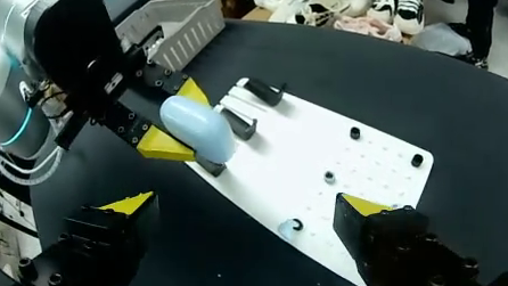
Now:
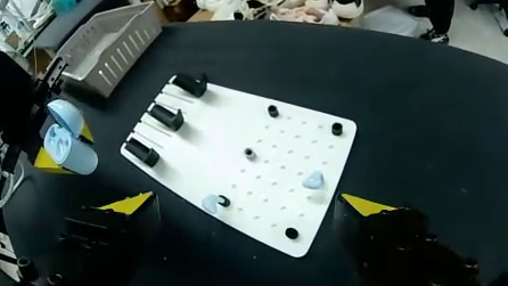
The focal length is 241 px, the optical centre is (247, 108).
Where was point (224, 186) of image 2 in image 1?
[298, 208]
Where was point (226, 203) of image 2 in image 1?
[299, 227]
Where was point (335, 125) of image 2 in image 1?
[416, 157]
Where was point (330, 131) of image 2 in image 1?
[410, 162]
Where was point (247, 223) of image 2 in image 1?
[319, 250]
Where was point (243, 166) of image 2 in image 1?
[320, 189]
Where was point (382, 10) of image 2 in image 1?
[433, 27]
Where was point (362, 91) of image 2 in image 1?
[439, 122]
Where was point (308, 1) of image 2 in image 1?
[370, 12]
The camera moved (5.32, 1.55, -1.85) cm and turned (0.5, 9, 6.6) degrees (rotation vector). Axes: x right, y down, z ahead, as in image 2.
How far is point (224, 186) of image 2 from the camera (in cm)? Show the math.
Match in image 1: (298, 208)
Lens distortion: too large to triangulate
Depth ~ 25.6 cm
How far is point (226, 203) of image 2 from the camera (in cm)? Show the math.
Match in image 1: (299, 227)
Lens distortion: too large to triangulate
Depth ~ 23.5 cm
